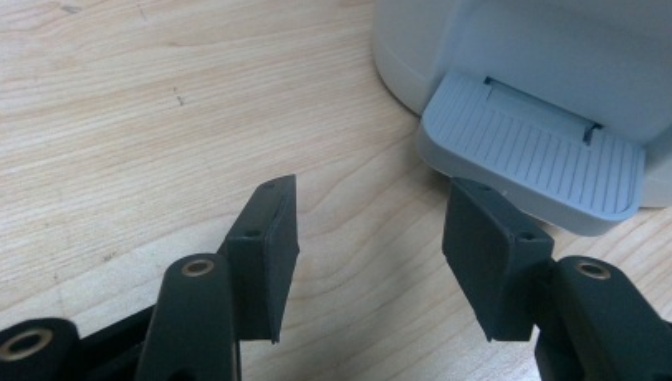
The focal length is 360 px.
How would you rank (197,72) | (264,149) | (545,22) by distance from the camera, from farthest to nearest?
(197,72)
(264,149)
(545,22)

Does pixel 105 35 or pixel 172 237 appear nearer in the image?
pixel 172 237

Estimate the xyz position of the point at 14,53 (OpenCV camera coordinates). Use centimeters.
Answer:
(-14.5, -6.2, 16.3)

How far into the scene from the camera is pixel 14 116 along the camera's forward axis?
0.14 metres

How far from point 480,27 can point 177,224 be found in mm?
120

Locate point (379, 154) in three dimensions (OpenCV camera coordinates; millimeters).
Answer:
(18, -14, 145)

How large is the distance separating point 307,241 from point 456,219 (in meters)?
0.05

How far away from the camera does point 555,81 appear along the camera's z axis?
0.378ft

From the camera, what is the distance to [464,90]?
0.410 ft

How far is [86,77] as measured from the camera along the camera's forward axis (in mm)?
158

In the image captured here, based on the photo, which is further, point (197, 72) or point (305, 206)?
point (197, 72)

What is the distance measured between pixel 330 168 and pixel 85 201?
89 millimetres

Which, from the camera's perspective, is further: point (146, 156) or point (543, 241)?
point (146, 156)

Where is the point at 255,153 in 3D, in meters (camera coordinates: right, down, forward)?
(-0.032, -0.015, 0.142)

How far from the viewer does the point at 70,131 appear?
0.14 meters

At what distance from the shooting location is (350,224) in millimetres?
129

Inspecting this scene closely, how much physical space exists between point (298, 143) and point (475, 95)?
69 mm

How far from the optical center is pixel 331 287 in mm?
117

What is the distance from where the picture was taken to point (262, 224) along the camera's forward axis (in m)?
0.08

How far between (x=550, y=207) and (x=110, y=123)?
0.16 m

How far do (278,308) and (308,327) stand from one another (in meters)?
0.04

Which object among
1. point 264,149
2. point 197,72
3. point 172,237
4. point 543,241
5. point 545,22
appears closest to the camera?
point 543,241

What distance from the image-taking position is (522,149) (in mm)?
112
